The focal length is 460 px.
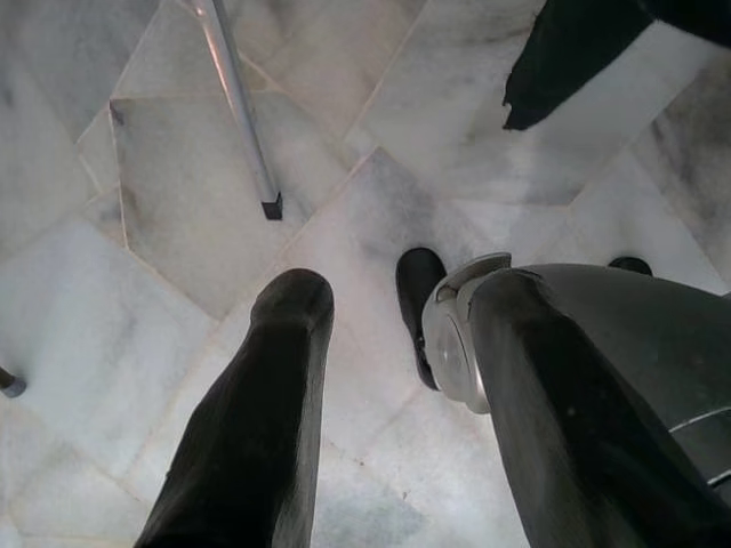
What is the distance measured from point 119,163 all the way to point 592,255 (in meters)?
0.642

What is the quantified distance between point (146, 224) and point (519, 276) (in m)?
0.624

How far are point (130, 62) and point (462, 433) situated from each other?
0.665 metres

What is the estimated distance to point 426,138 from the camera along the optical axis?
599 mm

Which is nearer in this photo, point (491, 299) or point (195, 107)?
point (491, 299)

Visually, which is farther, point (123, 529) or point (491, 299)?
point (123, 529)

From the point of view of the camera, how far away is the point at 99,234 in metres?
0.627

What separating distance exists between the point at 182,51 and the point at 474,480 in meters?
0.694

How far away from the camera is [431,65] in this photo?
0.592m

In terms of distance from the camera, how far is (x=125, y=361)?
25.07 inches

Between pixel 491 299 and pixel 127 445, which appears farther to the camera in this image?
pixel 127 445

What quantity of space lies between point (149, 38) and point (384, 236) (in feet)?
1.336

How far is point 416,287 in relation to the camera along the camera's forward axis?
577mm

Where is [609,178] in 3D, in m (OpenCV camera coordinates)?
(0.314, -0.126, 0.593)

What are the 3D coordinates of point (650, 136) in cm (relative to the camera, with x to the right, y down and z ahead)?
(36.5, -18.0, 58.8)

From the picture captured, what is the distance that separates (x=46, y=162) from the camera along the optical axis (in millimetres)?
622

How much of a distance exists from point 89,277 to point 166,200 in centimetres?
15.4

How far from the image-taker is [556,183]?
59.6 centimetres

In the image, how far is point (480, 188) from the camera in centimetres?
60.0

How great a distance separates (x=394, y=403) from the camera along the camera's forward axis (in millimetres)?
623

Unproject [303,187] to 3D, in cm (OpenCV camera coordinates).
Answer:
(-8.4, -11.6, 60.9)
